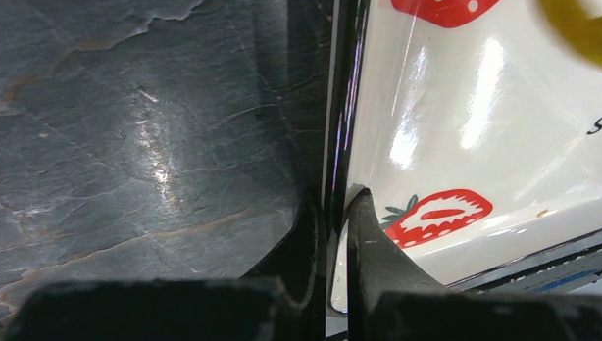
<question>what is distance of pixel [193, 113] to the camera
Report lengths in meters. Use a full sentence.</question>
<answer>The camera sees pixel [193, 113] at a depth of 0.106 m.</answer>
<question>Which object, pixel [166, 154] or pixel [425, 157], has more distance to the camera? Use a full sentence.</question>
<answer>Depth comparison of pixel [166, 154] and pixel [425, 157]: the farther is pixel [425, 157].</answer>
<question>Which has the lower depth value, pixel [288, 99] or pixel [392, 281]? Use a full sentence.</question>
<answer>Of pixel [288, 99] and pixel [392, 281], the lower depth value goes to pixel [392, 281].</answer>
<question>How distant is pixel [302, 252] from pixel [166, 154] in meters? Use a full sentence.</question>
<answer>The direct distance between pixel [166, 154] and pixel [302, 252] works out to 0.046 m.</answer>
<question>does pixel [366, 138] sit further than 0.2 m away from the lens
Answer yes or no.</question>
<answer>no</answer>
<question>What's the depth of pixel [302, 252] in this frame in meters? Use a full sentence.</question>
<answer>From where the picture was taken, pixel [302, 252] is about 0.094 m away.</answer>
